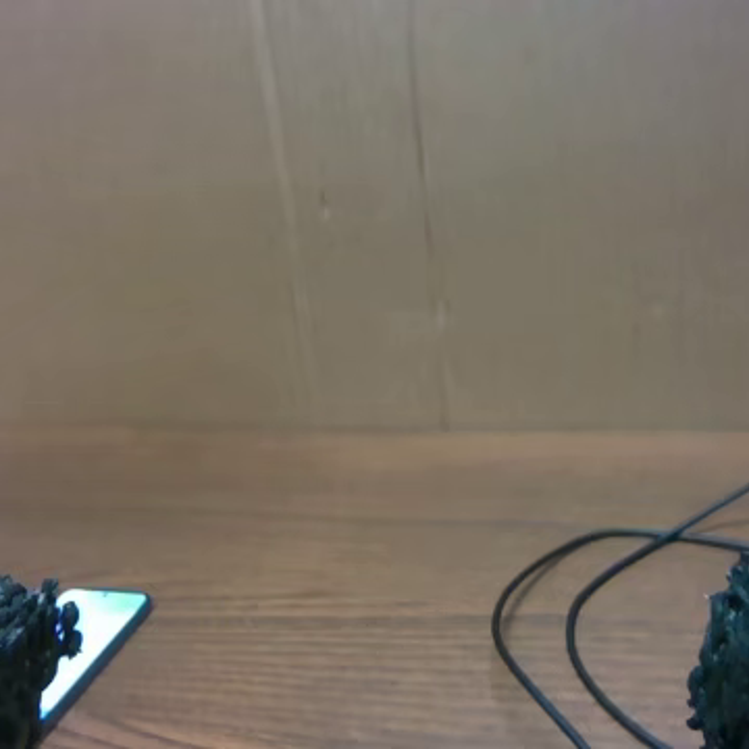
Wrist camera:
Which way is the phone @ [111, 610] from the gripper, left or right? Left
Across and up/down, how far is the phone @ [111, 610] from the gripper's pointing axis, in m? Left 0.188 m and down 0.265 m
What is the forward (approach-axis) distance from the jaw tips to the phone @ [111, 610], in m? About 0.274 m
